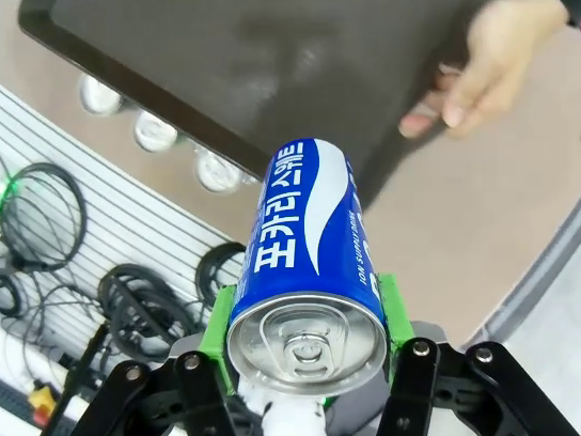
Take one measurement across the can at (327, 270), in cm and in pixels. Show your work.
Actual span ≈ 4.8 cm
Opposite edges: (245, 256), (376, 279)
Apparent span = √((376 - 245)² + (279 - 256)²) = 133 px
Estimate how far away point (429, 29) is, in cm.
33.0
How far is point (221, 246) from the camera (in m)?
0.712
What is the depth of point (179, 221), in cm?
69.8
